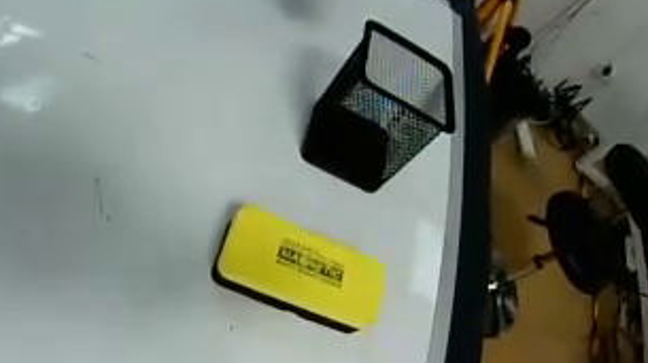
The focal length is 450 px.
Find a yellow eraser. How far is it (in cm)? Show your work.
Location: (290, 268)
Opposite edges: (224, 240), (379, 300)
Size in the image = √((379 − 224)² + (300 − 240)²) = 166 px
Real size ≈ 10.8 cm
Depth = focal length × real size ÷ size in the image = 450 × 10.8 ÷ 166 = 29.3 cm
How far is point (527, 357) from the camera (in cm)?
140.3
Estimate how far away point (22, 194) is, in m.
0.255
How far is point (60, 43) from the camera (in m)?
0.317
